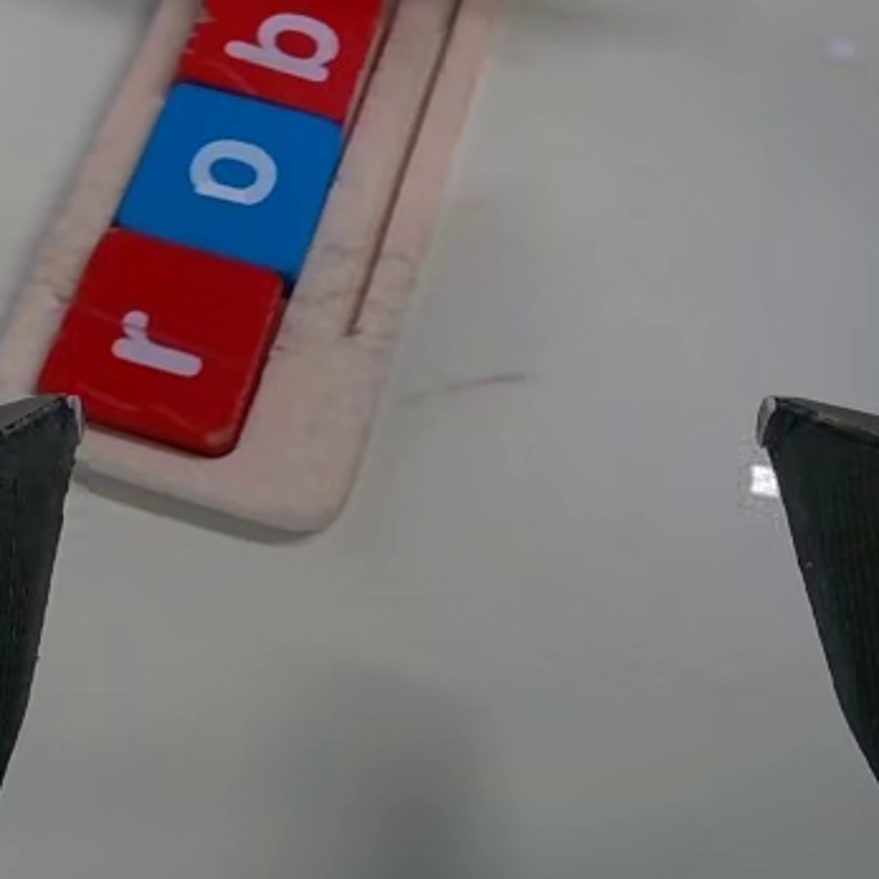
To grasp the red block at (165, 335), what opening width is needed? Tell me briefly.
The breadth of the red block at (165, 335) is about 31 millimetres.
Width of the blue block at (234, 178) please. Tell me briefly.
The span of the blue block at (234, 178) from edge to edge is 31 millimetres.
